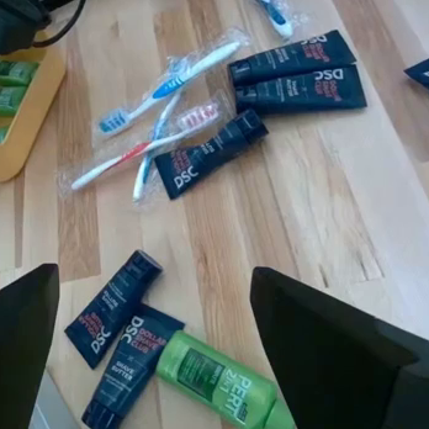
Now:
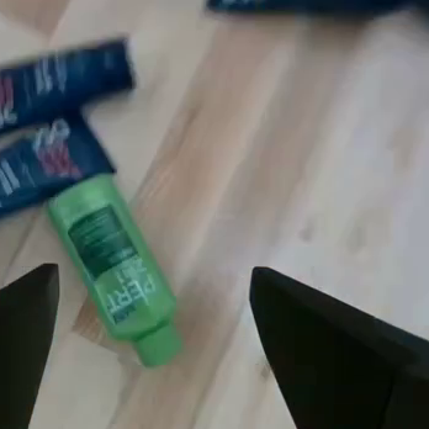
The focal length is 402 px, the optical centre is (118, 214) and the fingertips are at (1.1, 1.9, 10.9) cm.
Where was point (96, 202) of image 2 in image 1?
[182, 350]
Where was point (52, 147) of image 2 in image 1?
[138, 335]
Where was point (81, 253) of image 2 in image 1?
[193, 388]
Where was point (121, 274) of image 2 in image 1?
[224, 386]
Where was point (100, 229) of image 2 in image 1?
[194, 365]
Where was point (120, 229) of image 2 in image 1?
[205, 358]
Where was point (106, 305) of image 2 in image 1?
[229, 412]
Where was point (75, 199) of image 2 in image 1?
[169, 356]
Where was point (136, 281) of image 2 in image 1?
[236, 385]
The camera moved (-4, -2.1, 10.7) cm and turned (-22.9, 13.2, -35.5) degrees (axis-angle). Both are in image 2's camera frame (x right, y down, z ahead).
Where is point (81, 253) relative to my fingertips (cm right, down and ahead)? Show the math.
In image 1: (193, 388)
Lens distortion: small
Corrected for the turn = (193, 388) rotated by (22.9, -13.2, 35.5) degrees = (43, 210)
Shift in y = 210 − 253 = -43 px
Pixels from centre = 210 − 214 = -4 px
Depth = (focal length × move down − pixels from centre × move ahead) / shift = (402 × (-2.1) − (-4) × 10.7) / (-43) = (-844.2 − (-42.8)) / (-43) = -801.4 / (-43) = 18.6 cm
Right of the camera = (x − centre x) × depth / focal length = (81 − 118) × 18.6 / 402 = -1.7 cm
Down from the camera = (y − centre y) × depth / focal length = (253 − 214) × 18.6 / 402 = 1.8 cm
Offset = (right, down, depth) − fingertips = (-1.7, 1.8, 18.6) − (1.1, 1.9, 10.9) = (-2.8, -0.1, 7.7) cm
Between the fingers? no
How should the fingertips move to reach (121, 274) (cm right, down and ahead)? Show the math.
In image 1: (224, 386)
Lens distortion: small
Corrected for the turn = (224, 386) rotated by (22.9, -13.2, 35.5) degrees = (67, 223)
Shift in x = 67 − 121 = -54 px
Pixels from centre = 67 − 118 = -51 px
Depth = (focal length × move right − pixels from centre × move ahead) / shift = (402 × (-4) − (-51) × 10.7) / (-54) = (-1608 − (-545.7)) / (-54) = -1062.3 / (-54) = 19.7 cm
Right of the camera = (x − centre x) × depth / focal length = (121 − 118) × 19.7 / 402 = 0.1 cm
Down from the camera = (y − centre y) × depth / focal length = (274 − 214) × 19.7 / 402 = 2.9 cm
Offset = (right, down, depth) − fingertips = (0.1, 2.9, 19.7) − (1.1, 1.9, 10.9) = (-1.0, 1.0, 8.8) cm
Between the fingers? no
